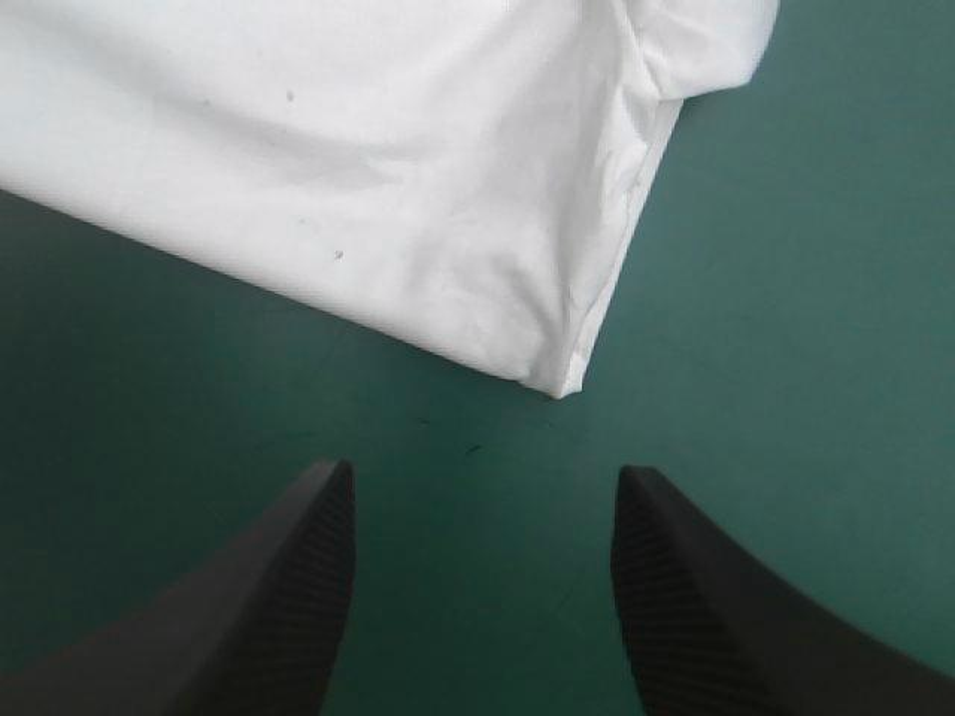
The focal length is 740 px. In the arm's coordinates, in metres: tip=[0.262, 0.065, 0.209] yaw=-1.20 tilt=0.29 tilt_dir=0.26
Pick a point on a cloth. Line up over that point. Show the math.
Cloth: pixel (426, 170)
Where the gripper would land: (466, 389)
Error right in the image ≈ -0.015 m
Error up in the image ≈ 0.072 m
Image right, in the arm's axes = (cos(yaw), sin(yaw)) = (cos(-1.20), sin(-1.20)) = (0.362, -0.932)
Image up, in the arm's axes = (-sin(yaw), cos(yaw)) = (0.932, 0.362)
Move = error right * image right + error up * image up = -0.015 * (0.362, -0.932) + 0.072 * (0.932, 0.362) = (0.062, 0.040) m
Goal = tip + move = (0.262, 0.065) + (0.062, 0.040) = (0.324, 0.105) m
Length of the move = sqrt(0.062^2 + 0.040^2) = 0.074 m
Lined up already (within 0.02 m)? 0.074 >= 0.02, so no
